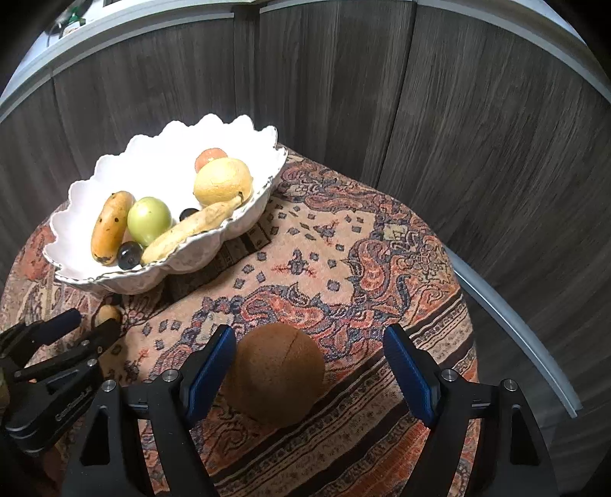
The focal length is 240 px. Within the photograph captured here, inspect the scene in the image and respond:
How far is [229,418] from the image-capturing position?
124 millimetres

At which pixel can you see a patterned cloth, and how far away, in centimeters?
(344, 249), 21.8 centimeters

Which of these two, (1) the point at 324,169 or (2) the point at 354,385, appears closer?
(2) the point at 354,385

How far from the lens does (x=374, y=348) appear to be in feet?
0.53

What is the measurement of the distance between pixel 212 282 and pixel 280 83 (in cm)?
41.2

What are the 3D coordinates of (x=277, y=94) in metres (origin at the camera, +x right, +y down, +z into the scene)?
(-0.064, -0.345, 0.390)

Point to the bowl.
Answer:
(183, 264)

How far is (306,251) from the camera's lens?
0.21 metres

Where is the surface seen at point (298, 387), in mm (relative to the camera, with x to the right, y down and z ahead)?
(-5, 62, 106)

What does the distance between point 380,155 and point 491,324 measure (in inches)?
12.08

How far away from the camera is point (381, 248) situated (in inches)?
8.70

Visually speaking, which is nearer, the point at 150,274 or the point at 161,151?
the point at 150,274

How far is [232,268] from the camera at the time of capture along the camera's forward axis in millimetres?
199

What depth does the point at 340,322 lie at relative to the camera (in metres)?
0.17

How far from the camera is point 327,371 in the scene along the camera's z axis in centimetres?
15.0

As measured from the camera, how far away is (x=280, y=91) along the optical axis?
1.242 feet

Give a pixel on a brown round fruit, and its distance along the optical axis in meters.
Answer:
(277,379), 0.105 meters

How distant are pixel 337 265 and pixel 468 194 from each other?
19.4cm

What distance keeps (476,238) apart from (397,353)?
0.25 meters

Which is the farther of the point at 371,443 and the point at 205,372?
the point at 371,443
